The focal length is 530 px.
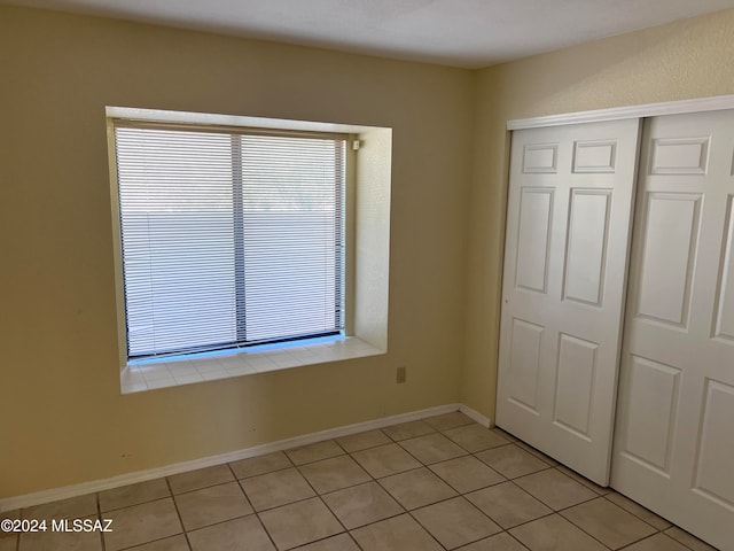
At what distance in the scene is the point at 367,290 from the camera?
3.76 m

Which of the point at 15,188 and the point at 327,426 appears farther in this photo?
the point at 327,426

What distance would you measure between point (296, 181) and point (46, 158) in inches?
59.0

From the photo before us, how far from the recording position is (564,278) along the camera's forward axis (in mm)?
3084

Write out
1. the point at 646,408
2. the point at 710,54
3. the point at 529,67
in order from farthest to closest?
1. the point at 529,67
2. the point at 646,408
3. the point at 710,54

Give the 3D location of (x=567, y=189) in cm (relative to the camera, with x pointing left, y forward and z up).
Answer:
(-114, 303, 49)

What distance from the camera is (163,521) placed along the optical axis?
2566mm

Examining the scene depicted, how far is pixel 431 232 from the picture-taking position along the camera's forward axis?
11.9ft

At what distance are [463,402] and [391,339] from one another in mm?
815

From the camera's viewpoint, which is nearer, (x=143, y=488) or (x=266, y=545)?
(x=266, y=545)

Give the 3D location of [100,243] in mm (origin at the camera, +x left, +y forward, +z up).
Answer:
(1341, 2684, 159)

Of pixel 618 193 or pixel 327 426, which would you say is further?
pixel 327 426

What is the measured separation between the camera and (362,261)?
3.80 meters

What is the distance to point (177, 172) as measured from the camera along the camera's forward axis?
3.22 metres

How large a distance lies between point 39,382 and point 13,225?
0.77 metres

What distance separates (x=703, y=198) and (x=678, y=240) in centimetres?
22

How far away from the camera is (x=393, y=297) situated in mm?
3562

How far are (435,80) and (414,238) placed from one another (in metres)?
1.03

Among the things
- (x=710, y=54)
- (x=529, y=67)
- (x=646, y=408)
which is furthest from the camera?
(x=529, y=67)

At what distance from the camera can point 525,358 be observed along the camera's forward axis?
11.1ft

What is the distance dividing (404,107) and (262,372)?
73.8 inches

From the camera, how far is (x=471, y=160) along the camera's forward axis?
12.1 ft

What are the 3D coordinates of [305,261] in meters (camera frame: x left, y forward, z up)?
(0.43, 3.70, 0.10)
